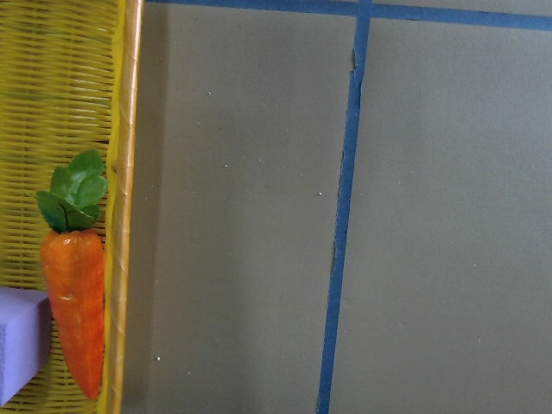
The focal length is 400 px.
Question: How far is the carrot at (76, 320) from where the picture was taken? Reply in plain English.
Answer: From where the picture was taken, the carrot at (76, 320) is about 29.4 cm away.

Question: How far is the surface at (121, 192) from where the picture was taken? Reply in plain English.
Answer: From where the picture was taken, the surface at (121, 192) is about 25.5 cm away.

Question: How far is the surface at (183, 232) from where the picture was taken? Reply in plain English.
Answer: From where the picture was taken, the surface at (183, 232) is about 32.2 cm away.

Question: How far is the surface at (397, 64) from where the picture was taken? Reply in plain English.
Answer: From where the picture was taken, the surface at (397, 64) is about 30.1 cm away.

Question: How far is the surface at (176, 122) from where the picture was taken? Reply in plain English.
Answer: From where the picture was taken, the surface at (176, 122) is about 31.0 cm away.

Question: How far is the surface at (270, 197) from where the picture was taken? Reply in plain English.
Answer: From where the picture was taken, the surface at (270, 197) is about 31.7 cm away.

